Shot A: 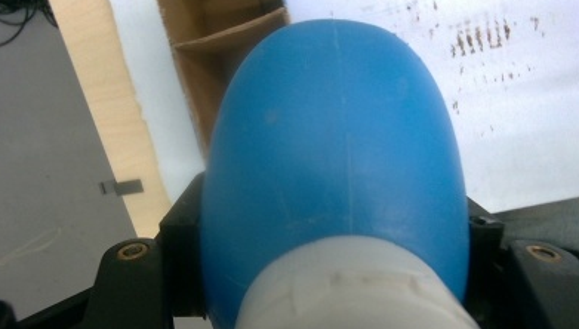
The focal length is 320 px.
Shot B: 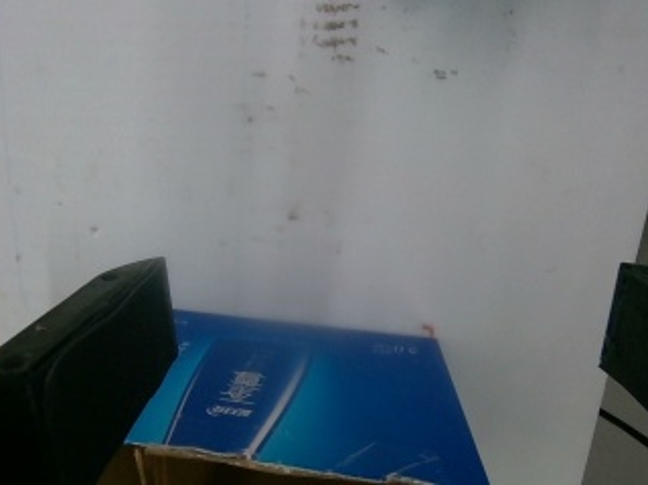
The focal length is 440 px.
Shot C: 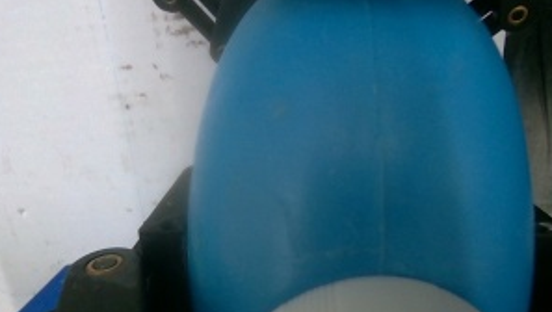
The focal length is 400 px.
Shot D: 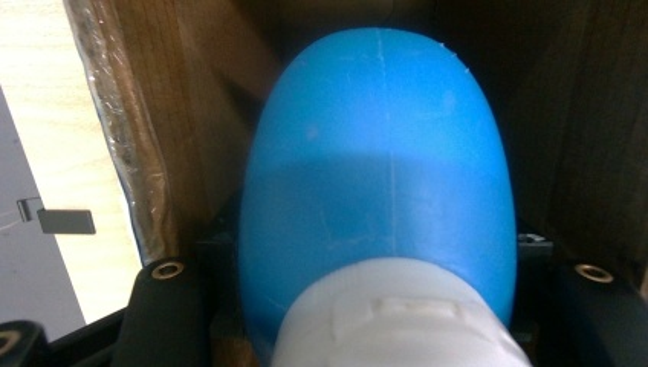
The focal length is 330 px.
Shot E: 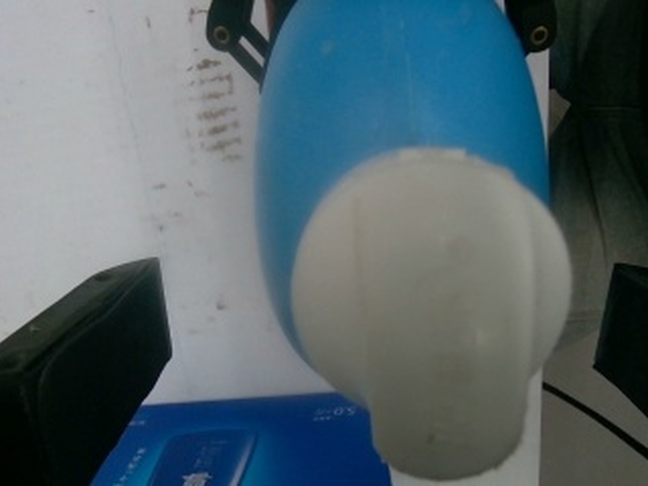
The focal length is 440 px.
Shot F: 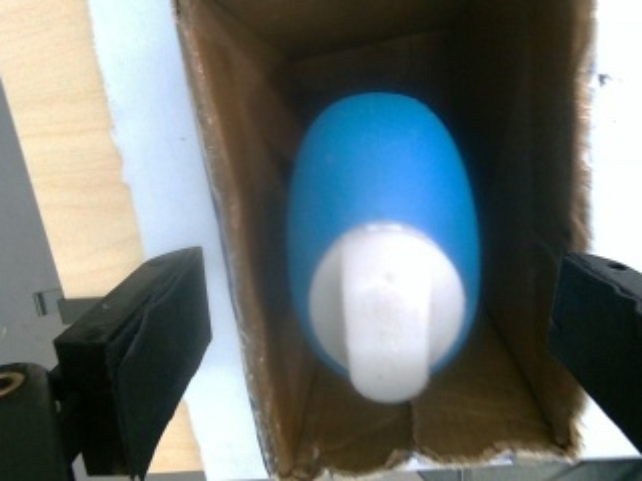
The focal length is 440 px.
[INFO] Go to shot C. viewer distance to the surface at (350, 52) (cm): 6.5
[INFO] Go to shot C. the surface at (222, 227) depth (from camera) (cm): 6.8
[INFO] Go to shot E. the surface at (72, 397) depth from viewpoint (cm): 7.9
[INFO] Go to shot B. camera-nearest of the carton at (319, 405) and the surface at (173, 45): carton at (319, 405)
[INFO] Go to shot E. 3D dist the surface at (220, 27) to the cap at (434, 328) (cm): 10.6
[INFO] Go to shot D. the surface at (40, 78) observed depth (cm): 23.4
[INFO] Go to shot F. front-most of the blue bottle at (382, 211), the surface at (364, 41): blue bottle at (382, 211)
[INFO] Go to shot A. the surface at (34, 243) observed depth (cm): 124.1
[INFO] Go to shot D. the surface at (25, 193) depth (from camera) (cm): 27.8
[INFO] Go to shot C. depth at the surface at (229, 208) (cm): 6.8
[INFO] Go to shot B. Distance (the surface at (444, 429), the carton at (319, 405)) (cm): 6.6
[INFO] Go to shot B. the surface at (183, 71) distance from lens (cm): 31.6
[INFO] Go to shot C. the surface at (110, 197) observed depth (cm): 36.2
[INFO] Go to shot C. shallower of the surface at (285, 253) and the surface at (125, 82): surface at (285, 253)
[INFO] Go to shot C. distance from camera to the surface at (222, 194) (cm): 6.9
